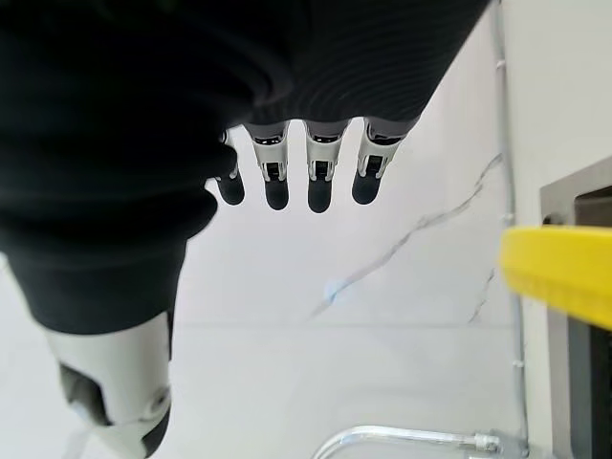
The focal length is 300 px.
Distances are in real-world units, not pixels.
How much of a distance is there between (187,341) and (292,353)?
221 millimetres

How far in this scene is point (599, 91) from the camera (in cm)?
23.6

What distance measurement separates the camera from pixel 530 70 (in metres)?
0.352

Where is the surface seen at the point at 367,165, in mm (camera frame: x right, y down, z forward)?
(36, -37, 144)

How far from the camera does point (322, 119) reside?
0.293 ft

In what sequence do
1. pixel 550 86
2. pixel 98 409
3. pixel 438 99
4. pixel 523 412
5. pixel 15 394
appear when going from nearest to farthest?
1. pixel 98 409
2. pixel 550 86
3. pixel 523 412
4. pixel 438 99
5. pixel 15 394

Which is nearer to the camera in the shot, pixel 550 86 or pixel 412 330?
pixel 550 86

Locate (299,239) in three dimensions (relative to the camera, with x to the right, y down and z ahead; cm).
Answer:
(1.3, -0.9, 56.4)

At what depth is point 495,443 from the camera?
394 mm

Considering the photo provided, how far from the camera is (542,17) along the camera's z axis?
314 millimetres

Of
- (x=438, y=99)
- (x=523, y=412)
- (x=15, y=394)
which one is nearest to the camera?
(x=523, y=412)

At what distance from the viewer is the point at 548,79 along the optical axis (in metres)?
0.313

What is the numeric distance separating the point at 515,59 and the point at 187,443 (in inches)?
32.84

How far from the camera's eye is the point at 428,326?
0.508 metres

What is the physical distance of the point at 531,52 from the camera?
1.139ft

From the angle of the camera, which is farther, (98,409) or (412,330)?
(412,330)

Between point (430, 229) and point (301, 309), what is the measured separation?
0.873 feet

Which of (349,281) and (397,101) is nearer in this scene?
(397,101)

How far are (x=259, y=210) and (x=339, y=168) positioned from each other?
0.170 m

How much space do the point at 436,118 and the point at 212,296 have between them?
519mm

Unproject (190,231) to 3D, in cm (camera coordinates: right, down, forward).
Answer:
(-2.2, -0.3, 6.4)

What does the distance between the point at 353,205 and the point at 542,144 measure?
26.5cm

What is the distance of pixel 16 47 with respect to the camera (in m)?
0.038
